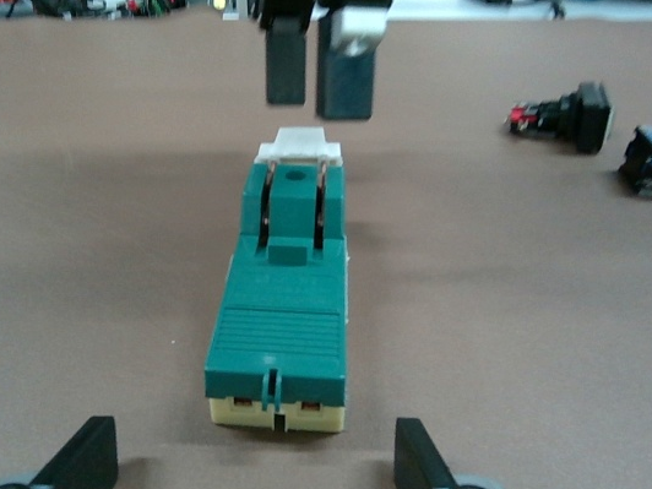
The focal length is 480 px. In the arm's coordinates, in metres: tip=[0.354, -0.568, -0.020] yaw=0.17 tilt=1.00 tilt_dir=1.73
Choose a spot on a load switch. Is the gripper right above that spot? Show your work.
Load switch: pixel (281, 325)
Going straight down, the gripper lands at: (257, 447)
Error right in the picture ≈ 0.009 m
Error up in the picture ≈ 0.020 m
Picture right, in the arm's axes = (cos(yaw), sin(yaw)) = (cos(0.17), sin(0.17)) = (0.986, 0.169)
Picture up, in the arm's axes = (-sin(yaw), cos(yaw)) = (-0.169, 0.986)
Move = error right × picture right + error up × picture up = 0.009 × (0.986, 0.169) + 0.020 × (-0.169, 0.986) = (0.005, 0.021) m
Target = tip + move = (0.354, -0.568) + (0.005, 0.021) = (0.359, -0.547) m
Distance to move = √(0.005² + 0.021²) = 0.022 m
Lined up (within 0.02 m)? 0.022 ≥ 0.02, so no
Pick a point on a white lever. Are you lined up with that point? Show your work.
White lever: pixel (299, 147)
Going straight down, the gripper lands at: (257, 447)
Error right in the picture ≈ 0.017 m
Error up in the picture ≈ 0.114 m
Picture right, in the arm's axes = (cos(yaw), sin(yaw)) = (cos(0.17), sin(0.17)) = (0.986, 0.169)
Picture up, in the arm's axes = (-sin(yaw), cos(yaw)) = (-0.169, 0.986)
Move = error right × picture right + error up × picture up = 0.017 × (0.986, 0.169) + 0.114 × (-0.169, 0.986) = (-0.003, 0.115) m
Target = tip + move = (0.354, -0.568) + (-0.003, 0.115) = (0.351, -0.453) m
Distance to move = √((-0.003)² + 0.115²) = 0.115 m
Lined up (within 0.02 m)? 0.115 ≥ 0.02, so no
